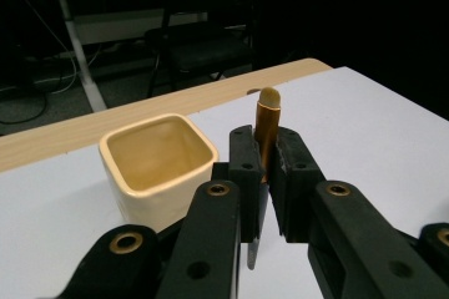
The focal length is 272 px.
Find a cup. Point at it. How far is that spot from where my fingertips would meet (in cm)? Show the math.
Where the fingertips would meet: pixel (268, 154), depth ≈ 11.2 cm
Cup: pixel (155, 168), depth ≈ 28.5 cm
Forward = object depth - fingertip depth = 28.5 - 11.2 = 17.3 cm
Right of the fingertips ≈ -10.4 cm
Down from the fingertips ≈ 1.8 cm
Distance = √(forward² + right² + down²) = √(17.3² + (-10.4)² + 1.8²) = 20.3 cm
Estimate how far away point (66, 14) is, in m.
1.26
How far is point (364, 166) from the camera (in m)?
0.40
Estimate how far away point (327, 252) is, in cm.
7.2
